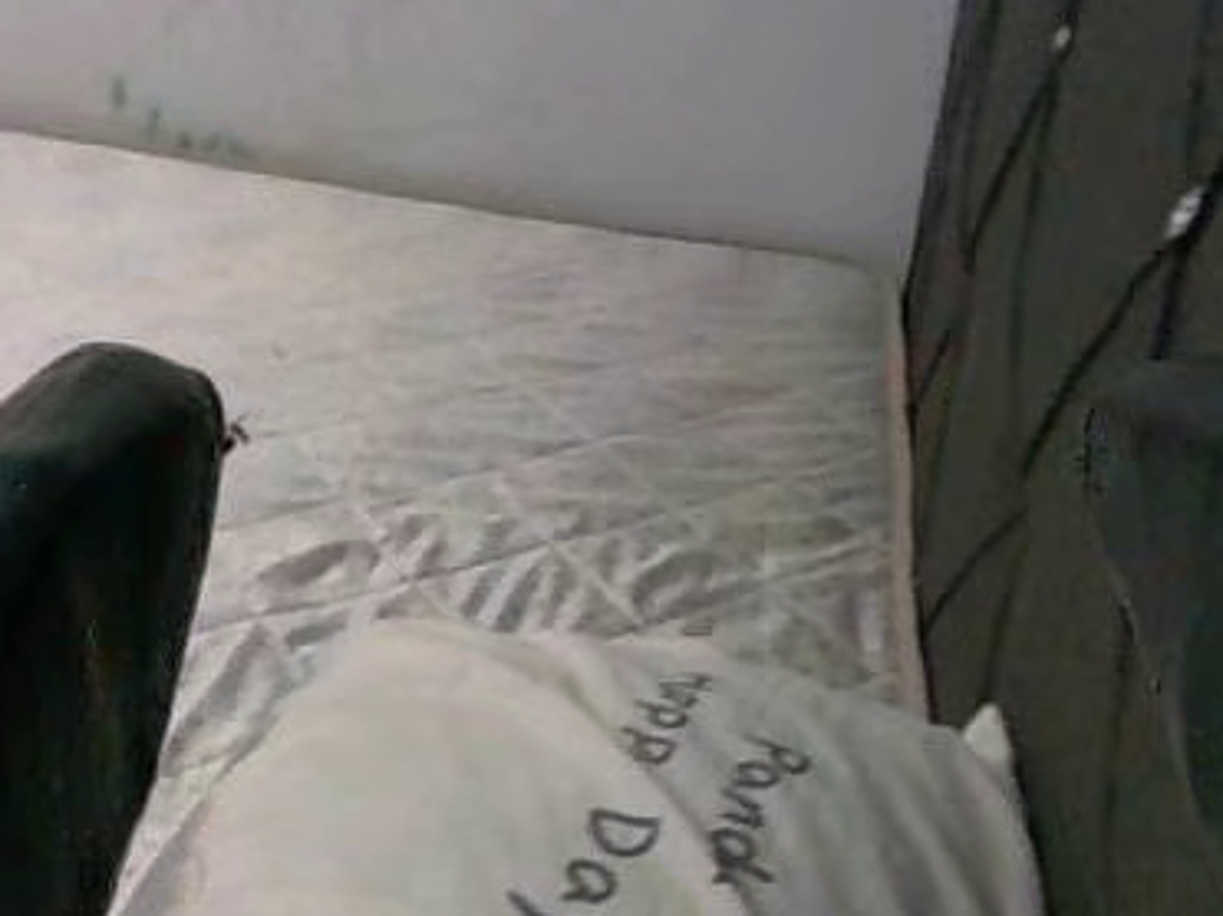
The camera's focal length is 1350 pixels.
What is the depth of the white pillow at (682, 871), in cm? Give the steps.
Physical size ≈ 28.0 cm
Endpoints: (156, 871), (1033, 871)
Apparent size = 1033 − 156 = 877 px
Depth = focal length × physical size ÷ apparent size = 1350 × 28.0 ÷ 877 = 43.1 cm
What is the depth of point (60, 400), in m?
0.083
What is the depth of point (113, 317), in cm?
107.9
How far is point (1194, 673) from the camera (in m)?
0.090
